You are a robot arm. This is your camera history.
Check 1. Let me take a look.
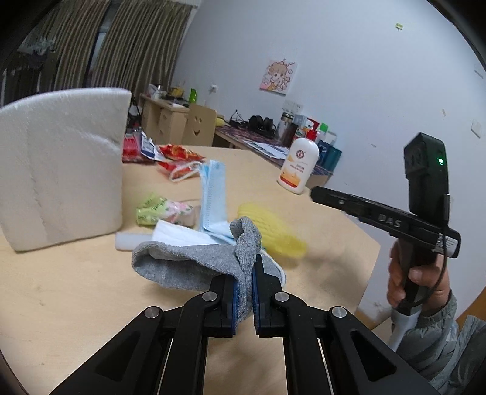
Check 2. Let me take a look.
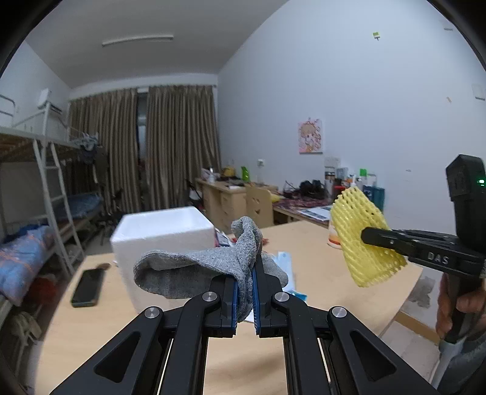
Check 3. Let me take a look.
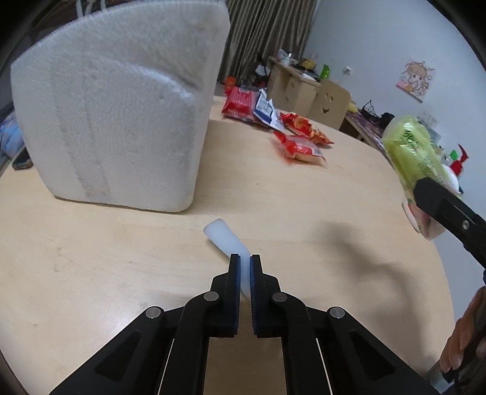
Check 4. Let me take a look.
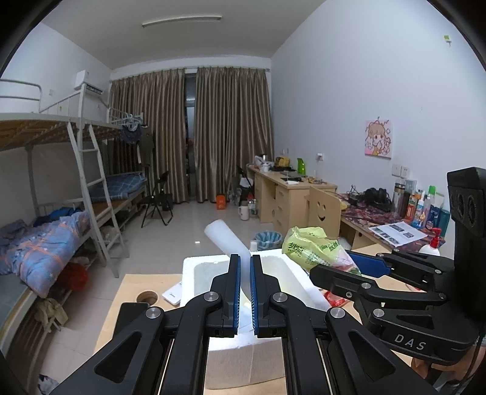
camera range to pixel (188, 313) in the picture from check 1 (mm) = 66
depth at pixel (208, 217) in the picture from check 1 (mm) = 243
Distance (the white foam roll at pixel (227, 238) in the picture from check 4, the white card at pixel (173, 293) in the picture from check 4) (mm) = 336
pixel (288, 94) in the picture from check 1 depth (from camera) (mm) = 1168
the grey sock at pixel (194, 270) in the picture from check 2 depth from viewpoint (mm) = 120
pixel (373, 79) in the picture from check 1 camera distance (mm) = 705
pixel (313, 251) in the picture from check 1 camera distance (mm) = 296
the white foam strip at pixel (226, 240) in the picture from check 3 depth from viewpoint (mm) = 135
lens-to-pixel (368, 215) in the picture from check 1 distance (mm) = 133
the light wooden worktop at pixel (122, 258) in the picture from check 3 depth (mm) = 120
